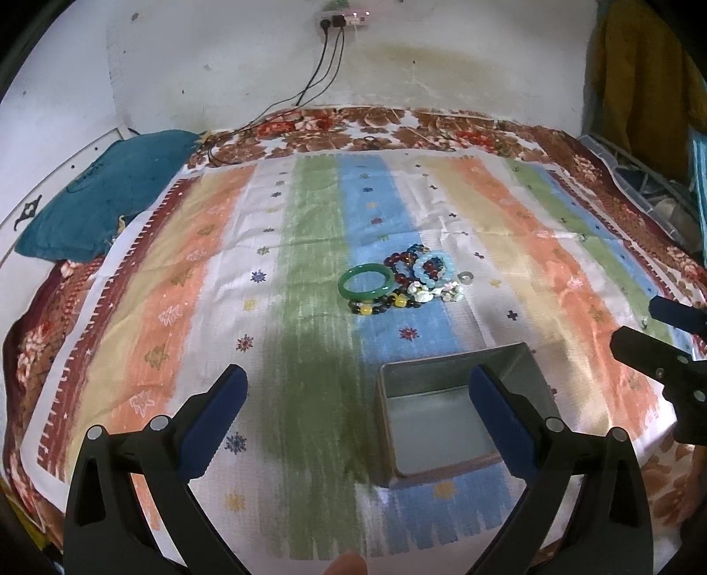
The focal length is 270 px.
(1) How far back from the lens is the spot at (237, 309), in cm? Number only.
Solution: 32.6
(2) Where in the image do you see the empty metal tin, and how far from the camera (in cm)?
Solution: (459, 415), 23.6cm
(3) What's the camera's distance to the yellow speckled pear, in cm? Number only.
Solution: no yellow speckled pear in this image
